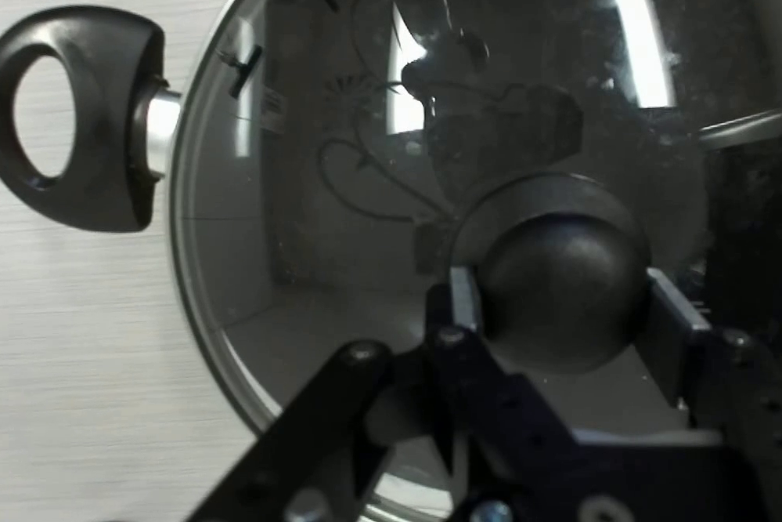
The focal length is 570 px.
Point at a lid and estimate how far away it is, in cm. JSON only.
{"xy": [675, 93], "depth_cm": 18.2}
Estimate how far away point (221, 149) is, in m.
0.192
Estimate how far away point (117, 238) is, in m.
0.333
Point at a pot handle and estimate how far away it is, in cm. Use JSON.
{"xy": [104, 41], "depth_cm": 20.9}
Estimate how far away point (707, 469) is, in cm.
9.1
